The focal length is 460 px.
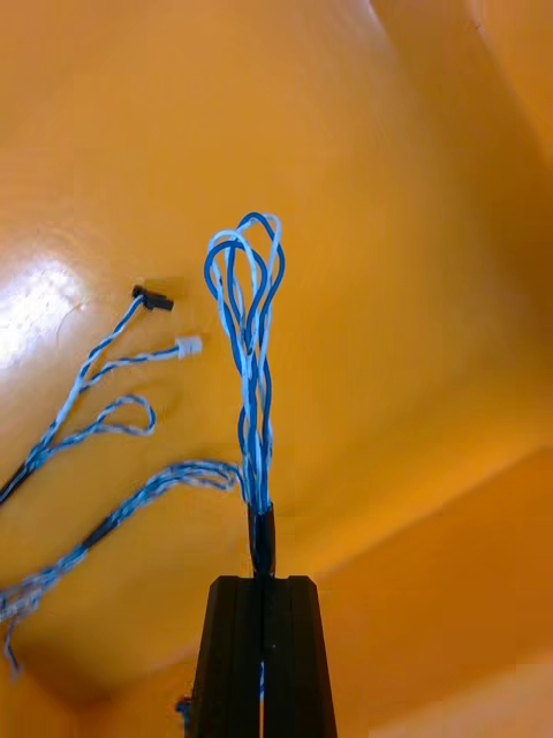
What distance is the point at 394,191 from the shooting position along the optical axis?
0.143m

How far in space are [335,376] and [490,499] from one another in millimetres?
78

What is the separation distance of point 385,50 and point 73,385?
0.484 ft

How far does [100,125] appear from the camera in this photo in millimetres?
136

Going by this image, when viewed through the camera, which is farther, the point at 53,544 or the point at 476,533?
the point at 53,544

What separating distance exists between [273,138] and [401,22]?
47 mm

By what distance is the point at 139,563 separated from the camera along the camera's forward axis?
0.640 ft

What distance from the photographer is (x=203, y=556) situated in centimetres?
19.4

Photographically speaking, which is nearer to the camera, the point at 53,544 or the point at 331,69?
the point at 331,69

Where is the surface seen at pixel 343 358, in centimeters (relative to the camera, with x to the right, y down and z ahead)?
(2.8, -0.4, 16.3)

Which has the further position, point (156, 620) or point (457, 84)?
point (156, 620)

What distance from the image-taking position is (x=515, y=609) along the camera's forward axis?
0.141 metres

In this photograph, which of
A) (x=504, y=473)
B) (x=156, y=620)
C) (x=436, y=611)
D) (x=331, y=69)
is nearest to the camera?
(x=331, y=69)

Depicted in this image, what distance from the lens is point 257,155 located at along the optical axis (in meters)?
0.139

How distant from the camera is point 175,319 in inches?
6.16

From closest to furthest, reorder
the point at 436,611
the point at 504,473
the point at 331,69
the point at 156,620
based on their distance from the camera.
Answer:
the point at 331,69 → the point at 436,611 → the point at 504,473 → the point at 156,620

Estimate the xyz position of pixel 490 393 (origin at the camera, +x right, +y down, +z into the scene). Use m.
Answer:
(0.083, 0.009, 0.168)

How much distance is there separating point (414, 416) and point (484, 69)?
11.3cm

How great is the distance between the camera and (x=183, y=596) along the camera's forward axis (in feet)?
0.664

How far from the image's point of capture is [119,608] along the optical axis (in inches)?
8.06

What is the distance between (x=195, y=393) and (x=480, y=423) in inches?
4.28

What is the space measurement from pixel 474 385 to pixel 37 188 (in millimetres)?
163

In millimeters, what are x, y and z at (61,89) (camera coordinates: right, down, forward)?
(-60, -82, 132)
